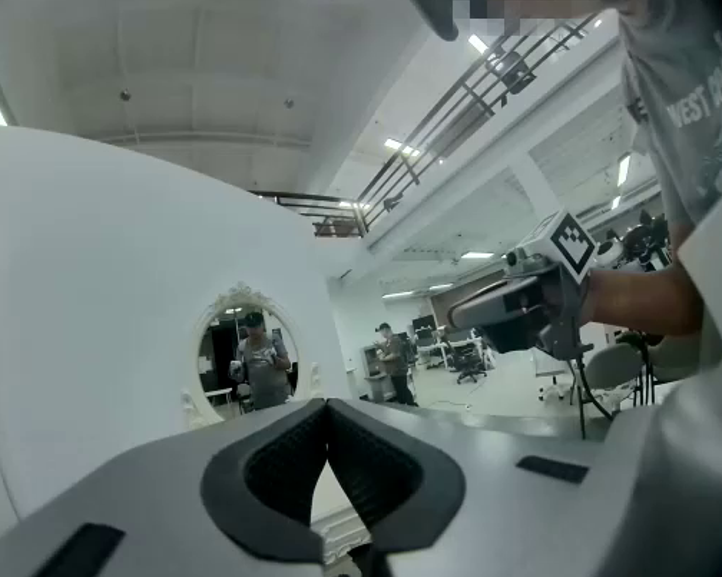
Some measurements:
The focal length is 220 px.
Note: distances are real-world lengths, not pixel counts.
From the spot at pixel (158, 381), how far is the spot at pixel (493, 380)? 5.24 m.
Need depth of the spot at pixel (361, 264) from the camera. 3.94 m.
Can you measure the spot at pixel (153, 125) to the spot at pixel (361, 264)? 5.52 m.
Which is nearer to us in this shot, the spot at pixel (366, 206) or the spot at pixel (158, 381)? The spot at pixel (158, 381).
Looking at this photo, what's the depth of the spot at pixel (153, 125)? 2.72 m.
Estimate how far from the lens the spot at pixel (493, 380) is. 4.08 m.
